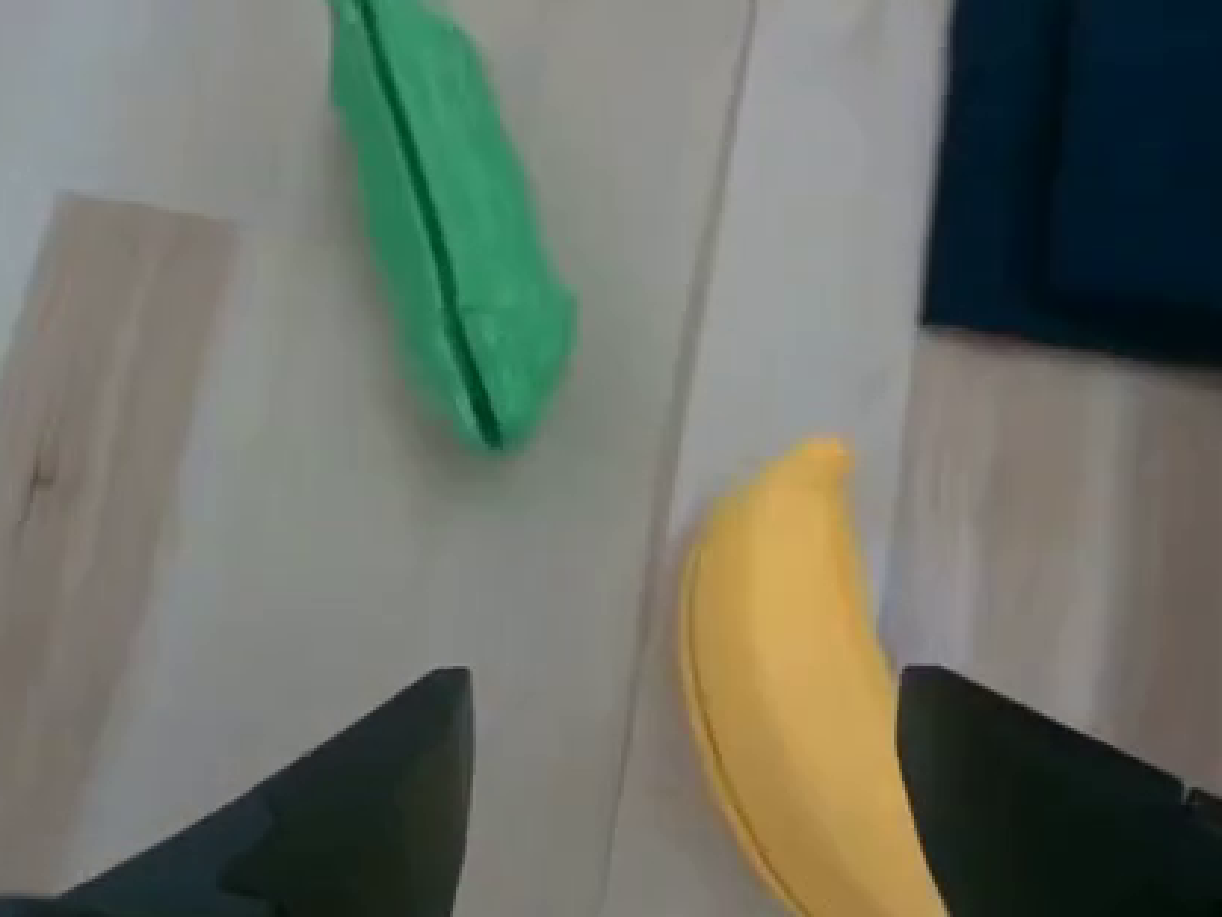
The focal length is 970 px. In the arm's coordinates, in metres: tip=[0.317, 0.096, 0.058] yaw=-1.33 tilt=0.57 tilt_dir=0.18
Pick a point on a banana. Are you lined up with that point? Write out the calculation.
Banana: pixel (788, 684)
Spot straight below the gripper: (638, 718)
Offset right in the picture ≈ 0.022 m
Offset up in the picture ≈ 0.004 m
Picture right, in the arm's axes = (cos(yaw), sin(yaw)) = (cos(-1.33), sin(-1.33)) = (0.238, -0.971)
Picture up, in the arm's axes = (-sin(yaw), cos(yaw)) = (0.971, 0.238)
Move = offset right * picture right + offset up * picture up = 0.022 * (0.238, -0.971) + 0.004 * (0.971, 0.238) = (0.009, -0.020) m
Goal = tip + move = (0.317, 0.096) + (0.009, -0.020) = (0.326, 0.076) m
Length of the move = sqrt(0.009^2 + (-0.020)^2) = 0.022 m
Lined up (within 0.02 m)? 0.022 >= 0.02, so no
